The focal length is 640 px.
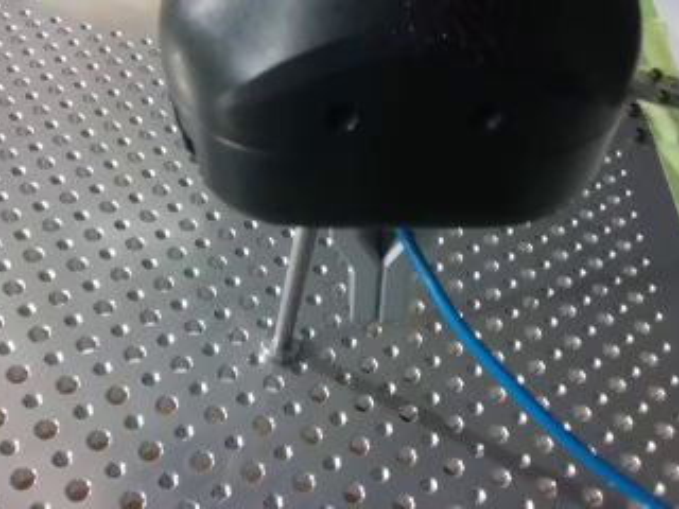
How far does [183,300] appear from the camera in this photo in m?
0.29

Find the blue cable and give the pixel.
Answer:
(497, 376)

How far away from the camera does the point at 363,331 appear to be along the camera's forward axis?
30.2cm

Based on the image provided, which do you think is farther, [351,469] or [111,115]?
[111,115]

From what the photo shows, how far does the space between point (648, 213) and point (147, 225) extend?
11.71 inches

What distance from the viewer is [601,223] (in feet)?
1.27

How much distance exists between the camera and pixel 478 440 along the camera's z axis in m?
0.28

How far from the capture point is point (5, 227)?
30.3 cm

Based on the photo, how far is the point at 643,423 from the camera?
0.30 m

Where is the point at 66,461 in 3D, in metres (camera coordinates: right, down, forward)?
(-0.103, 0.078, 0.240)

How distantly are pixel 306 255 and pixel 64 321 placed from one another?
0.383 ft

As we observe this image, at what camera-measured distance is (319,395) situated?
0.28m

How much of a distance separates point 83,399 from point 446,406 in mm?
153

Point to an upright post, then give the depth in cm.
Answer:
[293, 287], 25.0 cm

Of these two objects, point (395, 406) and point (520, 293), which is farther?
point (520, 293)

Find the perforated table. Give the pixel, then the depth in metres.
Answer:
[32, 319], 0.274 metres

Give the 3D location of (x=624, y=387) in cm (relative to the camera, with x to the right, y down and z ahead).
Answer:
(13.7, 6.4, 31.0)

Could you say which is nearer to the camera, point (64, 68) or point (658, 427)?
point (658, 427)

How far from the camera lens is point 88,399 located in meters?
0.26

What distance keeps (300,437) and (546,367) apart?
12.6cm
